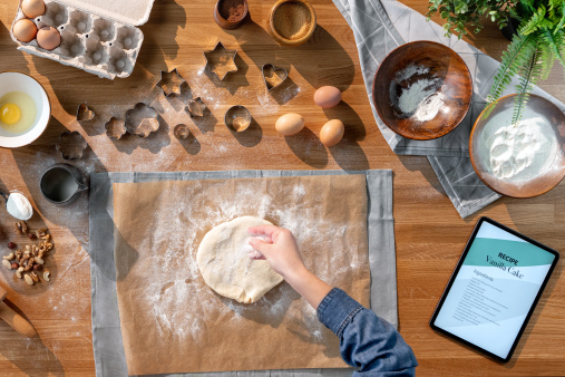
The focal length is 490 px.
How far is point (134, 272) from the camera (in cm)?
98.6
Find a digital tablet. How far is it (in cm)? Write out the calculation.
Pixel: (494, 289)
Opposite edges: (467, 344), (520, 234)
Span in pixels = sqrt((520 - 467)^2 + (344 - 234)^2) = 122 px
Real span: about 24.8 cm
Depth = focal length * real span / span in pixels = 490 * 24.8 / 122 = 99.6 cm
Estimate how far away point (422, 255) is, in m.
1.001
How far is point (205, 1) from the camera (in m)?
0.996
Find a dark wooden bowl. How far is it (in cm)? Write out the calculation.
Pixel: (448, 88)
Opposite edges: (377, 112), (467, 67)
Span in pixels = sqrt((467 - 377)^2 + (112 - 67)^2) = 101 px
Real span: about 19.6 cm
Depth = focal length * real span / span in pixels = 490 * 19.6 / 101 = 95.1 cm
